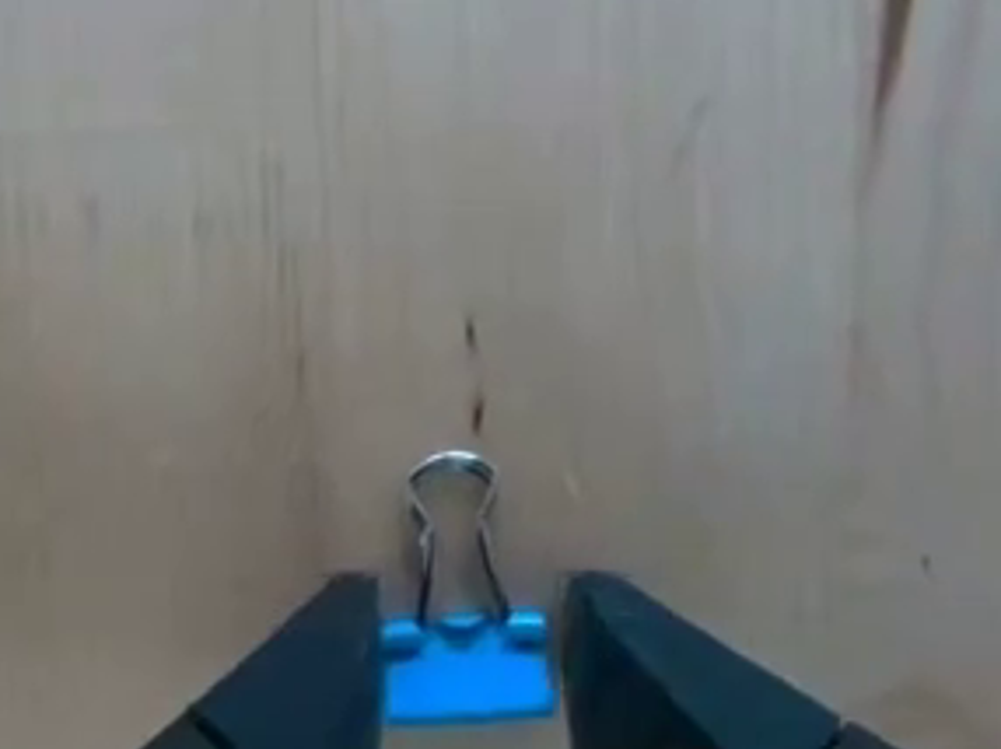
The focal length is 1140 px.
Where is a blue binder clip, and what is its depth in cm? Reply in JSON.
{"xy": [463, 663], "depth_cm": 10.1}
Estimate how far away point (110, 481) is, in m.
0.102
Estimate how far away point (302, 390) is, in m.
0.098
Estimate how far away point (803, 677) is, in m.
0.100
